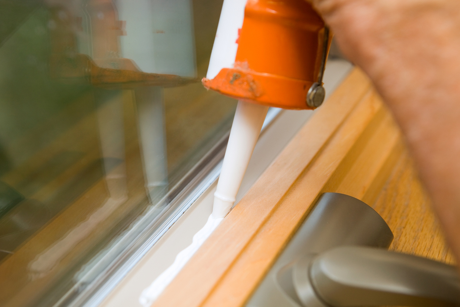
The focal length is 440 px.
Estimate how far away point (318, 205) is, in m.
0.286
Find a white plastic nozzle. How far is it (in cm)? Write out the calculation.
Pixel: (238, 154)
Edge pixels: (218, 217), (254, 104)
Span in pixels = √((254 − 218)² + (217 − 104)²) = 119 px
Actual span ≈ 7.5 cm
Distance = focal length × actual span / span in pixels = 440 × 7.5 / 119 = 27.7 cm
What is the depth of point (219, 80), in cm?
25.4
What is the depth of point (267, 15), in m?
0.240
